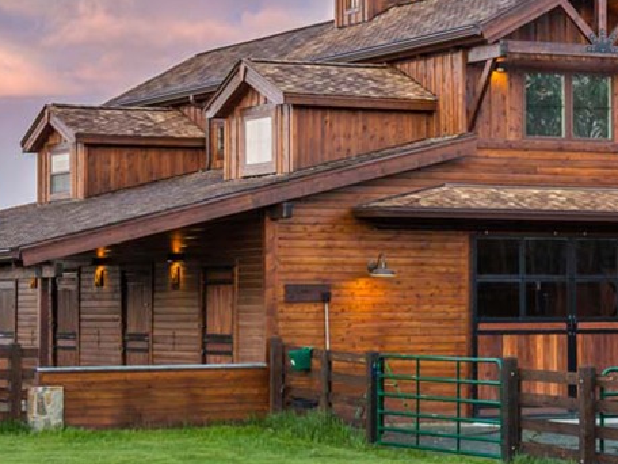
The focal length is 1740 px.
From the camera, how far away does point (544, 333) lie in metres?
27.4

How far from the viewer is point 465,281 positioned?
2698cm

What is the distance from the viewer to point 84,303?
3368cm

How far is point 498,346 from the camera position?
27.2 meters

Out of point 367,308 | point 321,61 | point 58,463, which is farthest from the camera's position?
point 321,61

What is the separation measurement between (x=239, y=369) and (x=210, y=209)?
238 centimetres

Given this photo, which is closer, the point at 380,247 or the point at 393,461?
the point at 393,461

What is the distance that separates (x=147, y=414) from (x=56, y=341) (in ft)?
32.3

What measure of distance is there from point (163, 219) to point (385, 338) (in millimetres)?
4156

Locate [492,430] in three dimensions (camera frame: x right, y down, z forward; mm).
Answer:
(2167, 2345, 20463)

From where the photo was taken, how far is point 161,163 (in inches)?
1429

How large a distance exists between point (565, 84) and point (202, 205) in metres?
7.33

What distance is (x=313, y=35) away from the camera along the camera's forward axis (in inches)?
1490

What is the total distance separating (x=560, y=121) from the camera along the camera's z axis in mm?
28566

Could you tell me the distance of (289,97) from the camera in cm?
2797

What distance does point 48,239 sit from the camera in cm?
2443

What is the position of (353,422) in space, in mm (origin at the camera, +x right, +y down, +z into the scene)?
(584, 2509, 22976)

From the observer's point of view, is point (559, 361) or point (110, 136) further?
point (110, 136)

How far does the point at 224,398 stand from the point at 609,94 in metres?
8.66

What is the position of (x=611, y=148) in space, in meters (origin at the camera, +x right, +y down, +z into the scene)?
(5.05, -1.39, 28.66)

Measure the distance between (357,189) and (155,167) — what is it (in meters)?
10.7

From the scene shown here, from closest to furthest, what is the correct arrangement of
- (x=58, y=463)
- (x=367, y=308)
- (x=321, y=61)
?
(x=58, y=463), (x=367, y=308), (x=321, y=61)
